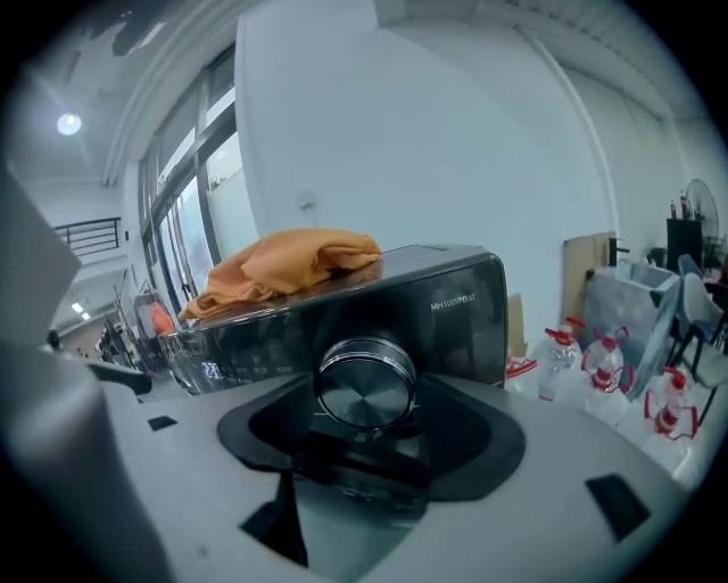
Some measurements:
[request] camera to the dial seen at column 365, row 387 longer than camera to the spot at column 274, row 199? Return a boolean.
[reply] False
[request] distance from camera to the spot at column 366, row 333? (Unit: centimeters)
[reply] The camera is separated from the spot at column 366, row 333 by 10.7 centimeters.
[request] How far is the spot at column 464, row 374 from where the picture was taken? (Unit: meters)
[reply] The spot at column 464, row 374 lies at roughly 0.104 meters from the camera.
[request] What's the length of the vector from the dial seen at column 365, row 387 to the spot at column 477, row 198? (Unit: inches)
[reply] The vector from the dial seen at column 365, row 387 to the spot at column 477, row 198 has a length of 37.0 inches.
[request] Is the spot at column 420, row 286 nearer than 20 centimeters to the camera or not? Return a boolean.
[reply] True
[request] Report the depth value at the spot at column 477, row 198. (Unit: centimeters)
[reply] The spot at column 477, row 198 appears at a camera distance of 67.0 centimeters.
